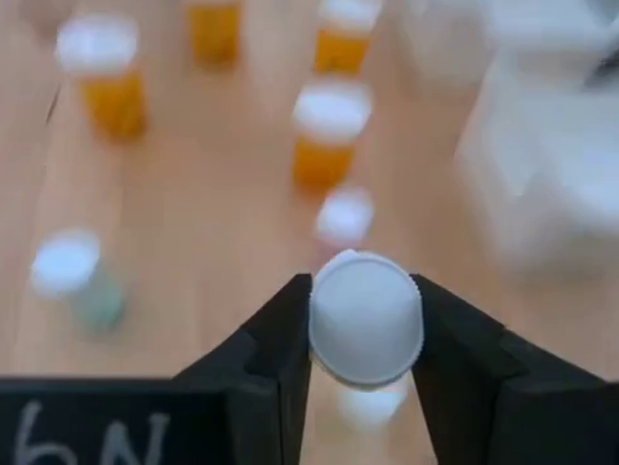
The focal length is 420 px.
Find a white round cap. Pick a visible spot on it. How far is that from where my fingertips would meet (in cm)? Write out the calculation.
Where the fingertips would meet: pixel (355, 304), depth: about 10.9 cm
White round cap: pixel (365, 318), depth: about 9.2 cm
Forward = object depth - fingertip depth = 9.2 - 10.9 = -1.7 cm
Right of the fingertips: about 0.1 cm
Down from the fingertips: about 0.0 cm
Total distance = sqrt(forward^2 + right^2 + down^2) = sqrt((-1.7)^2 + 0.1^2 + 0.0^2) = 1.7 cm
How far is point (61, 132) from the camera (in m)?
0.310
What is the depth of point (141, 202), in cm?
28.8
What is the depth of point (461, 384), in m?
0.073
